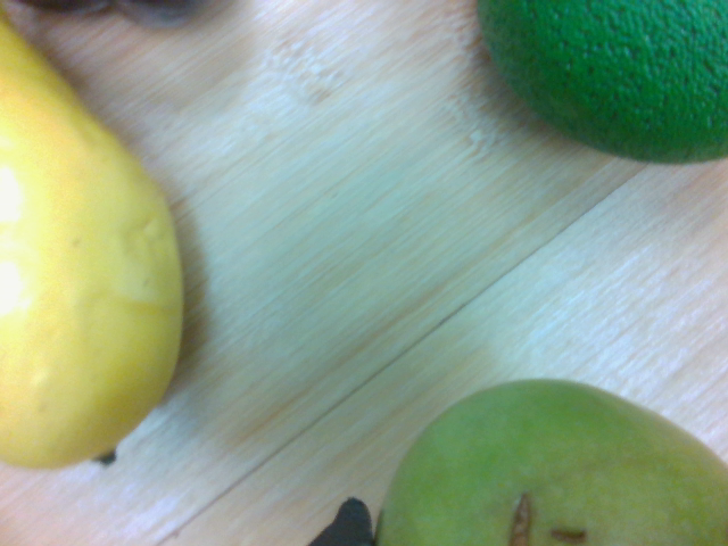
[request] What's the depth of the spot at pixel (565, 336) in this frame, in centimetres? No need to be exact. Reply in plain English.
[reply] Close to 20 cm.
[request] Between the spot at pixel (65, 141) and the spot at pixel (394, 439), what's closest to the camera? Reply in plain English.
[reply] That's the spot at pixel (65, 141).
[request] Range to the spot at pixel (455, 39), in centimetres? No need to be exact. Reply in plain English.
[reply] I'd say 20 cm.
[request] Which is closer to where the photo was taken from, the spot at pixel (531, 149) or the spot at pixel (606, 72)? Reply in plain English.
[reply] That's the spot at pixel (606, 72).
